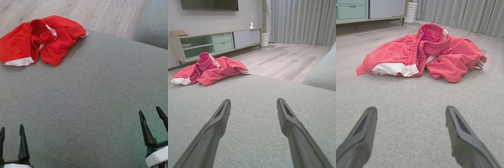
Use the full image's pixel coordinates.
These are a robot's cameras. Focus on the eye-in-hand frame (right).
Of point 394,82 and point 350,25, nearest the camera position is point 394,82.
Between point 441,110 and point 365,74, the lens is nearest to point 441,110.
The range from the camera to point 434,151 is 21.8 cm.
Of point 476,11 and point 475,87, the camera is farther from point 476,11.
